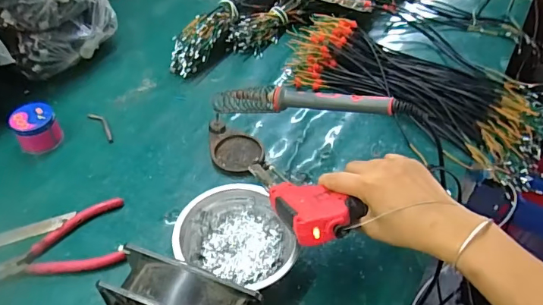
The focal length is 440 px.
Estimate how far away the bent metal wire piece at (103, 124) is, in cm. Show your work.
Opposite edges: (89, 113), (113, 142)
True size ≈ 5.2 cm
Apparent size = sqrt((113 - 89)^2 + (142 - 113)^2) = 38 px
Depth = focal length * true size / apparent size = 440 * 5.2 / 38 = 60.2 cm
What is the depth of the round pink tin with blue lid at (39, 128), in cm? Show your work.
Opposite edges: (23, 104), (47, 152)
True size ≈ 6.9 cm
Apparent size = sqrt((47 - 23)^2 + (152 - 104)^2) = 54 px
Depth = focal length * true size / apparent size = 440 * 6.9 / 54 = 56.2 cm
